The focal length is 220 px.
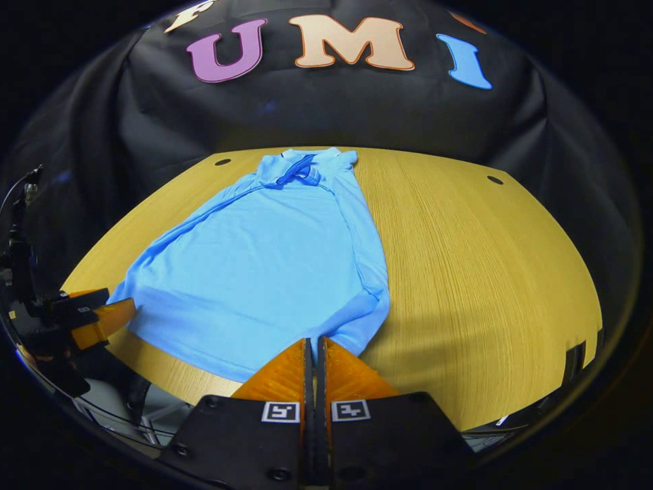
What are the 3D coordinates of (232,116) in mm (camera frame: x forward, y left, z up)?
(561, 306, 495)

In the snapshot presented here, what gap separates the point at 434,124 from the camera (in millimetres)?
527

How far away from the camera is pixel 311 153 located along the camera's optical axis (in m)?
0.555

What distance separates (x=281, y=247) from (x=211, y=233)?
0.124m

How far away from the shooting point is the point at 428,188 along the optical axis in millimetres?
397

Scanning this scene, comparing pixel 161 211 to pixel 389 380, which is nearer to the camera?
pixel 389 380

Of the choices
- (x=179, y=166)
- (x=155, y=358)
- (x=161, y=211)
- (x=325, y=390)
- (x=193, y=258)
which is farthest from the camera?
(x=179, y=166)

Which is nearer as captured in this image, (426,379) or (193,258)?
(426,379)

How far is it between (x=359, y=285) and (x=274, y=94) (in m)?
0.674

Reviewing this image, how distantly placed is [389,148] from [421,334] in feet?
2.108

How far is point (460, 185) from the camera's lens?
1.368ft

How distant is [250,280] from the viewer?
23.7cm

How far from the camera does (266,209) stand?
1.136ft

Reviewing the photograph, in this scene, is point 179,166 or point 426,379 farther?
point 179,166

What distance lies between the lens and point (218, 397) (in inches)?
2.33

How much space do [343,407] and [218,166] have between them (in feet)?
2.263

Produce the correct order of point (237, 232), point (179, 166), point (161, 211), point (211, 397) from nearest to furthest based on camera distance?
point (211, 397) < point (237, 232) < point (161, 211) < point (179, 166)

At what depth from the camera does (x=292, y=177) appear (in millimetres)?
411

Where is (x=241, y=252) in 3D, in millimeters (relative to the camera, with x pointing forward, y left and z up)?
(271, 112, -11)

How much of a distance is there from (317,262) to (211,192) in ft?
1.098

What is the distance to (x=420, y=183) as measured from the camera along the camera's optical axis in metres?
0.414

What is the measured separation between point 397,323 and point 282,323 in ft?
0.365

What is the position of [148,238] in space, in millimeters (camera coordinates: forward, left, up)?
(305, 329, 17)
